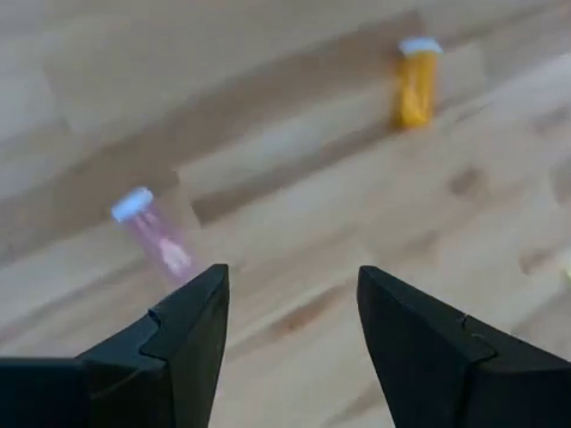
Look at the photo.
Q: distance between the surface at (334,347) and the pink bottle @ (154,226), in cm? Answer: 17.4 cm
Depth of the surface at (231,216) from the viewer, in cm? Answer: 27.2 cm
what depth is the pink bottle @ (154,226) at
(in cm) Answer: 25.3 cm
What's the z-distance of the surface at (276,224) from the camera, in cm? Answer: 28.6 cm
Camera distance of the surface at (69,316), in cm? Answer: 23.8 cm
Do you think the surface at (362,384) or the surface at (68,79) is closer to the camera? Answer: the surface at (68,79)
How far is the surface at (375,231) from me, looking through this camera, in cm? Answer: 31.9 cm
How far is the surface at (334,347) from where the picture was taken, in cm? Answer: 31.5 cm
